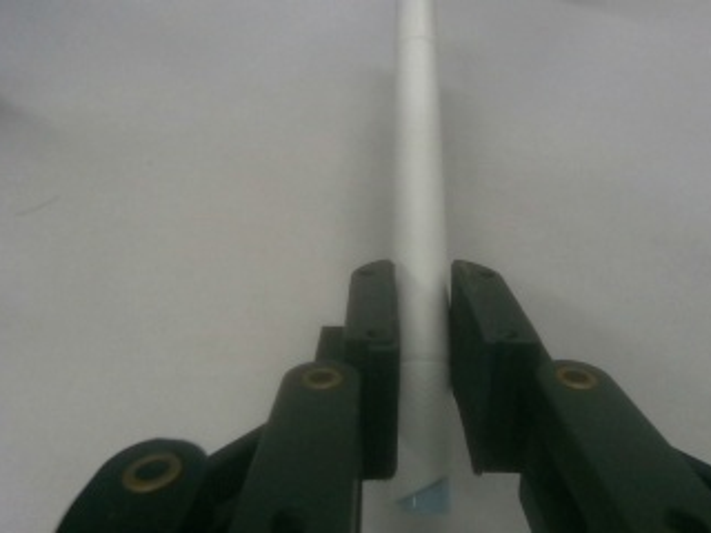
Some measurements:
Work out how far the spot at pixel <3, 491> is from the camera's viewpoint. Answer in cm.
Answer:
12.4 cm
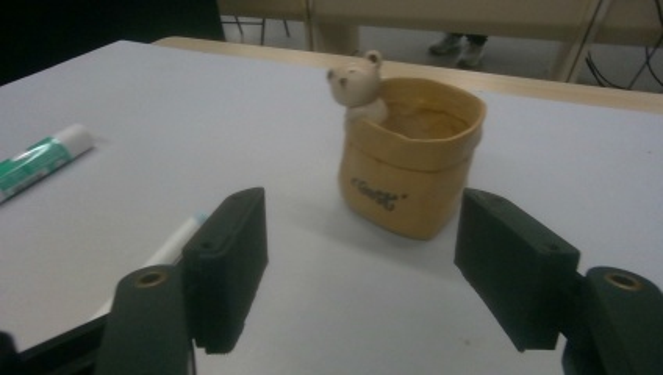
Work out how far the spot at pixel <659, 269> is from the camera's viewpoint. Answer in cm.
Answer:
19.0 cm
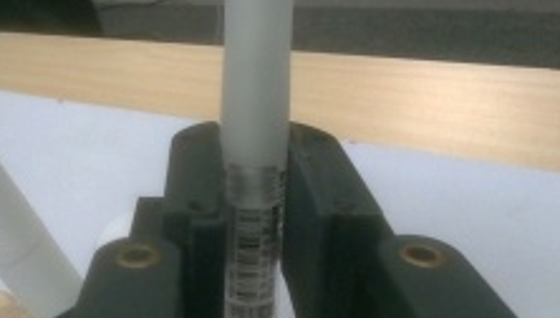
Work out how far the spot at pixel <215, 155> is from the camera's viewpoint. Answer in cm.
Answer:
9.1 cm
